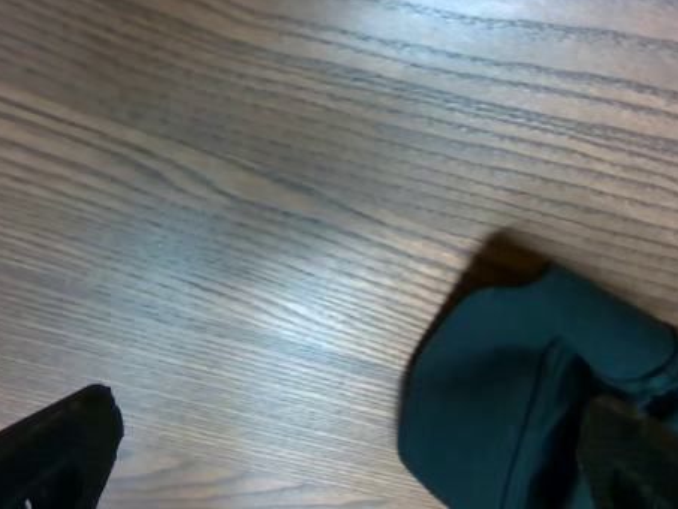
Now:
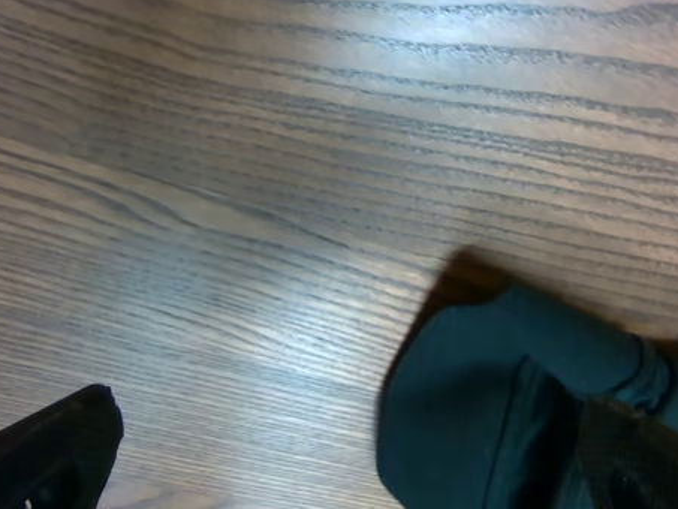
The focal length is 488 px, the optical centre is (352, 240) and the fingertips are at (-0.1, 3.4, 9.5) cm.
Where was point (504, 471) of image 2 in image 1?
[528, 454]
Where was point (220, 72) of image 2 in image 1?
[269, 38]
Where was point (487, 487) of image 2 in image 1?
[510, 468]
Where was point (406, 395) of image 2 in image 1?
[431, 376]
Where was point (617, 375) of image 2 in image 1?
[651, 361]
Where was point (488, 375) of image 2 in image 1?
[515, 357]
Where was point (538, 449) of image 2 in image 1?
[560, 434]
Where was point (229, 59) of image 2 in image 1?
[279, 25]
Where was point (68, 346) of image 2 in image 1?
[96, 315]
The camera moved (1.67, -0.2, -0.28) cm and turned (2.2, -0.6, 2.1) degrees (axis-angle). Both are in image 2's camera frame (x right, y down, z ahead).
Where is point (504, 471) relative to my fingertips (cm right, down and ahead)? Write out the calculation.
In image 1: (528, 454)
Lens distortion: small
With the camera's turn undone = (528, 454) rotated by (-2.2, 0.6, -2.1) degrees = (545, 471)
Parallax in x = 545 - 504 = 41 px
Pixels from centre = 545 - 352 = 193 px
Depth = (focal length * move right - pixels from centre * move ahead) / parallax = (488 * 1.67 - 193 * (-0.28)) / 41 = (814.96 - (-54.04)) / 41 = 869 / 41 = 21.2 cm
Right of the camera = (x - centre x) * depth / focal length = (504 - 352) * 21.2 / 488 = 6.6 cm
Down from the camera = (y - centre y) * depth / focal length = (471 - 240) * 21.2 / 488 = 10.0 cm
Offset = (right, down, depth) - fingertips = (6.6, 10.0, 21.2) - (-0.1, 3.4, 9.5) = (6.7, 6.6, 11.7) cm
Between the fingers? no
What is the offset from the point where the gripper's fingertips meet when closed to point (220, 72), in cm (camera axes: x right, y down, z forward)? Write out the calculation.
In image 1: (269, 38)
Lens distortion: small
With the camera's turn undone = (269, 38) rotated by (-2.2, 0.6, -2.1) degrees = (269, 63)
Parallax in x = 269 - 220 = 49 px
Pixels from centre = 269 - 352 = -83 px
Depth = (focal length * move right - pixels from centre * move ahead) / parallax = (488 * 1.67 - (-83) * (-0.28)) / 49 = (814.96 - 23.24) / 49 = 791.72 / 49 = 16.2 cm
Right of the camera = (x - centre x) * depth / focal length = (220 - 352) * 16.2 / 488 = -4.4 cm
Down from the camera = (y - centre y) * depth / focal length = (72 - 240) * 16.2 / 488 = -5.6 cm
Offset = (right, down, depth) - fingertips = (-4.4, -5.6, 16.2) - (-0.1, 3.4, 9.5) = (-4.3, -9.0, 6.7) cm
Between the fingers? no
